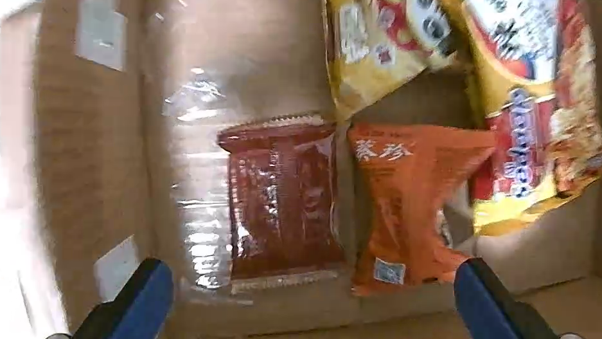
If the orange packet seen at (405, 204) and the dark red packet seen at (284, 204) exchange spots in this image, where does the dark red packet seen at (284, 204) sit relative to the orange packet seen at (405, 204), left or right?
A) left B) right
B)
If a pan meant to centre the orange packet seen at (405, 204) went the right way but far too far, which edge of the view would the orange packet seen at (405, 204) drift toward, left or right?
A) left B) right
A)
